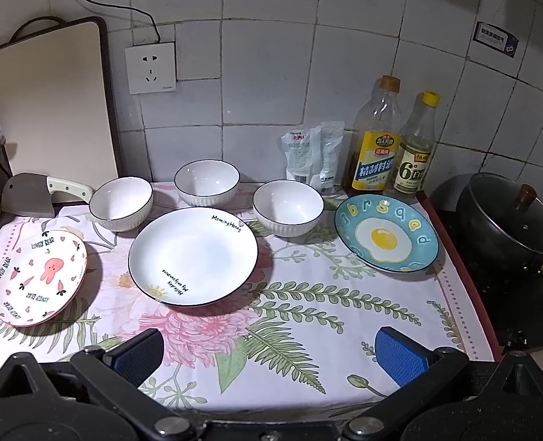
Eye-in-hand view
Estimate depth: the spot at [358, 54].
The range from the camera to the spot at [358, 54] is 511 mm.
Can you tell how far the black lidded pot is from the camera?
Along the camera's viewing axis, the black lidded pot is 525 mm out.
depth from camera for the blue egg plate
From the lens, the blue egg plate is about 588 mm away.
